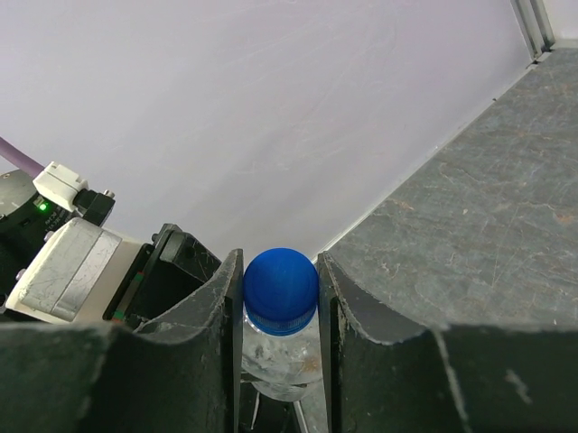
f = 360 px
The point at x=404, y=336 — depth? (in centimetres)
I'd say 6.7 centimetres.

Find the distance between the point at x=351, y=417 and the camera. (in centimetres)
I'd estimate 8.2 centimetres.

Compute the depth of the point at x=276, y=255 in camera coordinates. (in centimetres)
It's 13.6 centimetres away.

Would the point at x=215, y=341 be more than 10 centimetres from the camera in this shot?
no

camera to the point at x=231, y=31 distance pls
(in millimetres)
Approximately 549 millimetres.

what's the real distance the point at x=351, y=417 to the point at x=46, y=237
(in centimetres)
The distance is about 21.4 centimetres.

